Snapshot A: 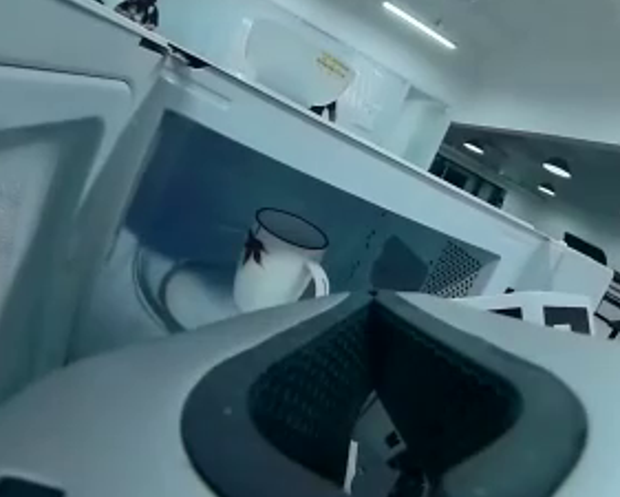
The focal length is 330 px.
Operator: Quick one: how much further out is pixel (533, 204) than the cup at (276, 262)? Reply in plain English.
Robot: Depth-wise, pixel (533, 204) exceeds the cup at (276, 262) by 5.00 m.
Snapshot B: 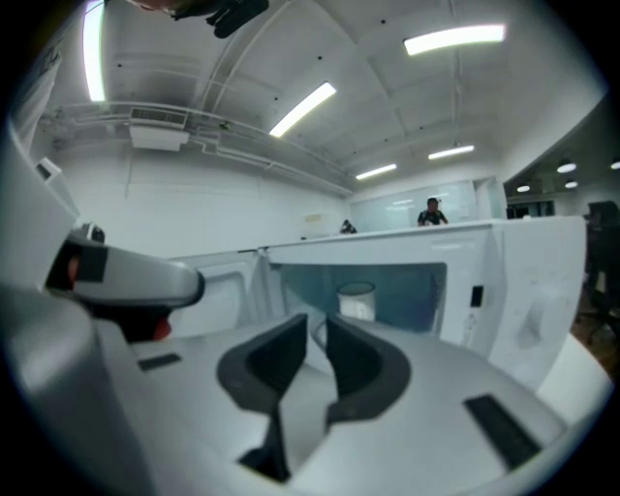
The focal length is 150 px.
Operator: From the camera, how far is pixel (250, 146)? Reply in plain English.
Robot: Pixel (250, 146) sits 2.67 m from the camera.
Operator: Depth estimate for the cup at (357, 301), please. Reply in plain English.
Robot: From where the picture was taken, the cup at (357, 301) is about 0.21 m away.
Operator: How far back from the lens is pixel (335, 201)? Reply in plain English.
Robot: From where the picture was taken, pixel (335, 201) is about 4.98 m away.
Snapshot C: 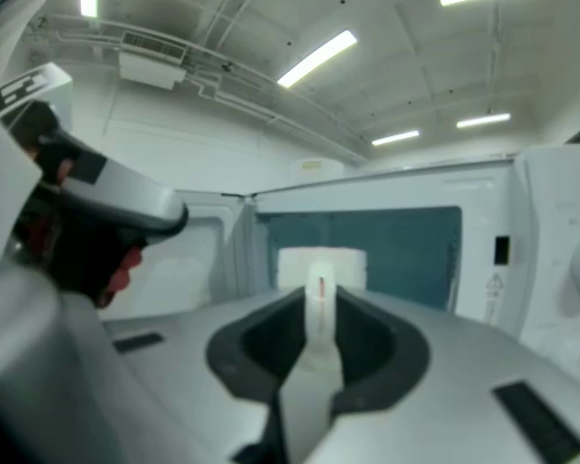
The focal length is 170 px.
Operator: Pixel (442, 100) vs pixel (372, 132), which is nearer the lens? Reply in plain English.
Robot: From the camera's viewpoint, the closer of pixel (442, 100) and pixel (372, 132) is pixel (442, 100).
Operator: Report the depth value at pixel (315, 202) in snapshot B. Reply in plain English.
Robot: The estimated depth of pixel (315, 202) in snapshot B from the camera is 4.25 m.
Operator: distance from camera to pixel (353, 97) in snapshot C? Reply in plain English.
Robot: Along the camera's viewing axis, pixel (353, 97) in snapshot C is 2.92 m out.
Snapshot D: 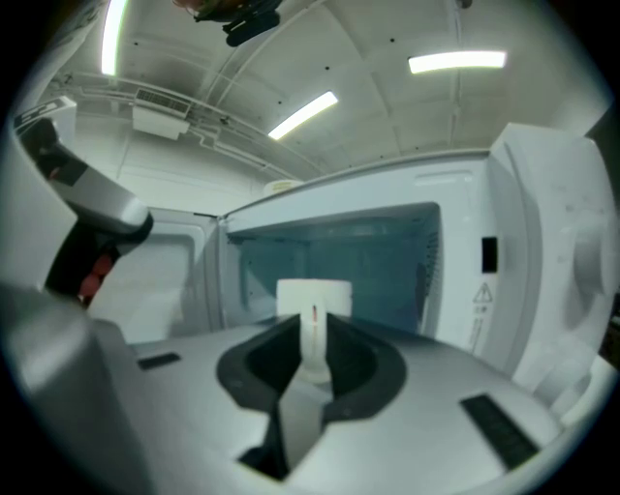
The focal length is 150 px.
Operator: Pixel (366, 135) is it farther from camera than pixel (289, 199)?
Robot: yes
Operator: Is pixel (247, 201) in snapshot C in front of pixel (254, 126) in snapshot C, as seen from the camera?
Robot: yes
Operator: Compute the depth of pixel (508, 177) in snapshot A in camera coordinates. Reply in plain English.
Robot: Pixel (508, 177) in snapshot A sits 5.11 m from the camera.
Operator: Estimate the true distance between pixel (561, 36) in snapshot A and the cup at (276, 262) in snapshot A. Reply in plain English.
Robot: The vector from pixel (561, 36) in snapshot A to the cup at (276, 262) in snapshot A has a length of 4.55 m.
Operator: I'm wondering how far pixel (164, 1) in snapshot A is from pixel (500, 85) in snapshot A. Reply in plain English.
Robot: The 3D distance between pixel (500, 85) in snapshot A and pixel (164, 1) in snapshot A comes to 5.10 m.
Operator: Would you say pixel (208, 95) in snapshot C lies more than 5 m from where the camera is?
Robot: no
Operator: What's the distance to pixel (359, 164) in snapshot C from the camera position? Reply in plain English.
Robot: The range from the camera to pixel (359, 164) in snapshot C is 5.09 m.
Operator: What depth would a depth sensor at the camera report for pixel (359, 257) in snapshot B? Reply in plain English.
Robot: Relative to the camera, pixel (359, 257) in snapshot B sits at a depth of 0.16 m.
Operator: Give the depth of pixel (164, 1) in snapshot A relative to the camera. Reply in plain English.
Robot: Pixel (164, 1) in snapshot A lies at roughly 3.91 m from the camera.
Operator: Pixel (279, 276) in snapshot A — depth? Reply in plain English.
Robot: The depth of pixel (279, 276) in snapshot A is 0.29 m.
